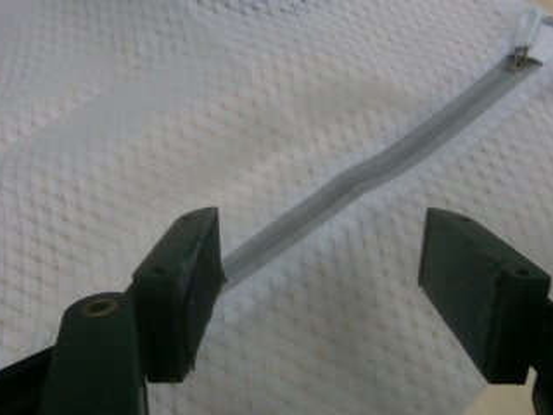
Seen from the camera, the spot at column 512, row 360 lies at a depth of 0.071 metres.
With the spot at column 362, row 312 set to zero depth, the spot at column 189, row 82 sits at 0.037 metres.
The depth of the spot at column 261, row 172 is 0.158 metres.
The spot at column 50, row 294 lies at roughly 0.142 metres from the camera.
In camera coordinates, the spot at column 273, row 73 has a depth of 0.173 metres.
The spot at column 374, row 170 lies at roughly 0.157 metres from the camera.
